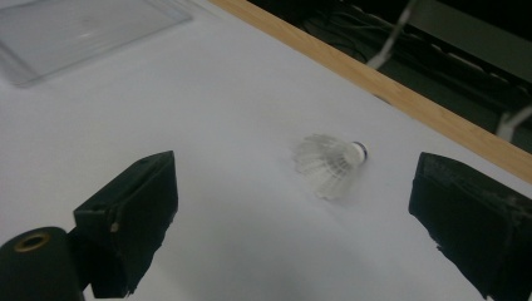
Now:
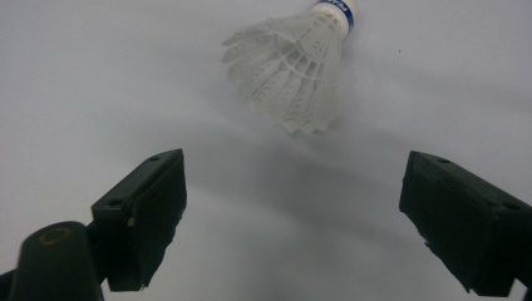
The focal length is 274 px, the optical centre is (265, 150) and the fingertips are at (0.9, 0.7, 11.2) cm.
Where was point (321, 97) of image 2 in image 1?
[341, 187]
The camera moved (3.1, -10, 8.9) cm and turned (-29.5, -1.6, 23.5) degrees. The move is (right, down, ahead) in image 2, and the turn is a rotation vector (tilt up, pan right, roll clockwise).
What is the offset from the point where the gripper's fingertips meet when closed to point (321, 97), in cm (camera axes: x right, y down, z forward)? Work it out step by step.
Same point in image 1: (341, 187)
Lens distortion: small
Corrected for the turn = (341, 187) rotated by (29.5, 1.6, -23.5) degrees = (335, 4)
Parallax in y = 4 - 97 = -93 px
Pixels from centre = 4 - 150 = -146 px
Depth = (focal length * move down - pixels from centre * move ahead) / parallax = (274 * (-10) - (-146) * 8.9) / (-93) = (-2740 - (-1299.4)) / (-93) = -1440.6 / (-93) = 15.5 cm
Right of the camera = (x - centre x) * depth / focal length = (321 - 265) * 15.5 / 274 = 3.2 cm
Down from the camera = (y - centre y) * depth / focal length = (97 - 150) * 15.5 / 274 = -3.0 cm
From the fingertips = (right, down, depth) - fingertips = (3.2, -3.0, 15.5) - (0.9, 0.7, 11.2) = (2.3, -3.7, 4.3) cm
Between the fingers? no
